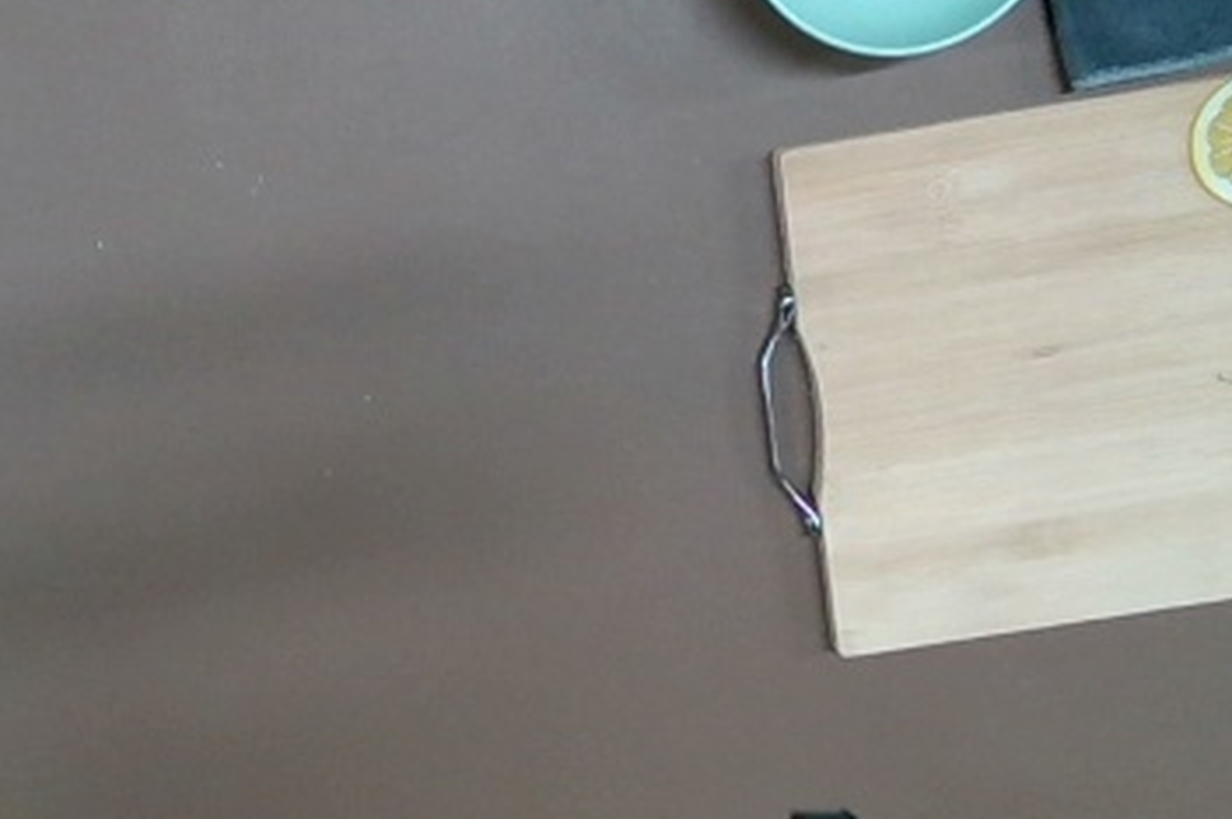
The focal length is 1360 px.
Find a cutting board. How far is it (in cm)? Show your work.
Pixel: (1079, 365)
Edge pixels: (1144, 91), (1219, 600)
Span in pixels = sqrt((1219 - 1144)^2 + (600 - 91)^2) = 514 px
True span: about 23.6 cm
Depth = focal length * true span / span in pixels = 1360 * 23.6 / 514 = 62.4 cm
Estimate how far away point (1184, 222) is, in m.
0.584
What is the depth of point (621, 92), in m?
0.587
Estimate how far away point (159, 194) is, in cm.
59.6
